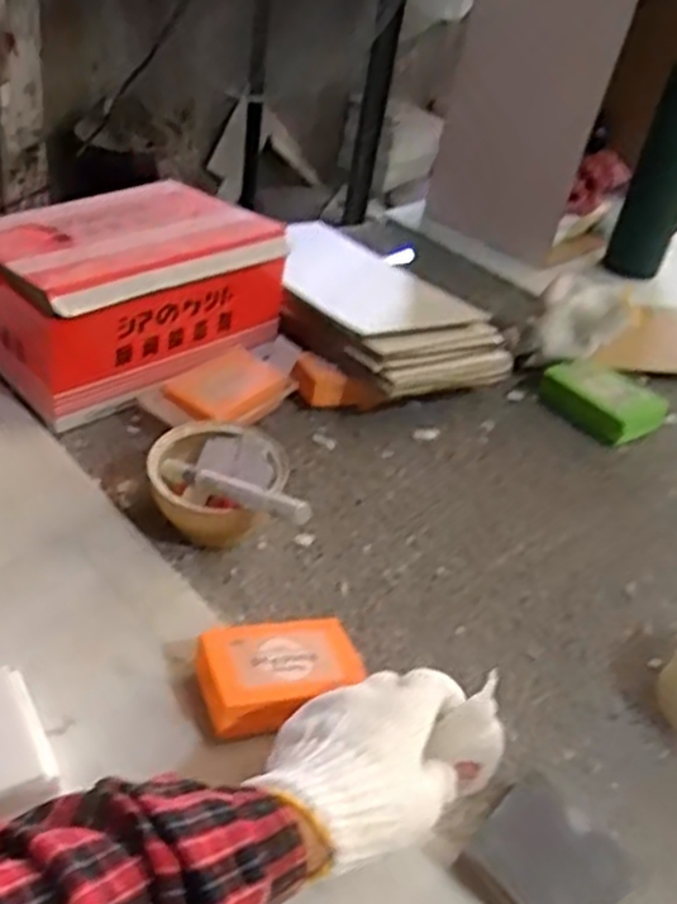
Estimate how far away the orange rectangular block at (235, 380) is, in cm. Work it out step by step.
Edges: (189, 417), (285, 369)
Physical span: about 9.4 cm
Span in the image = sqrt((285 - 189)^2 + (417 - 369)^2) = 107 px
Focal length: about 870 px
Distance from the camera = focal length * physical span / span in the image = 870 * 9.4 / 107 = 76.4 cm
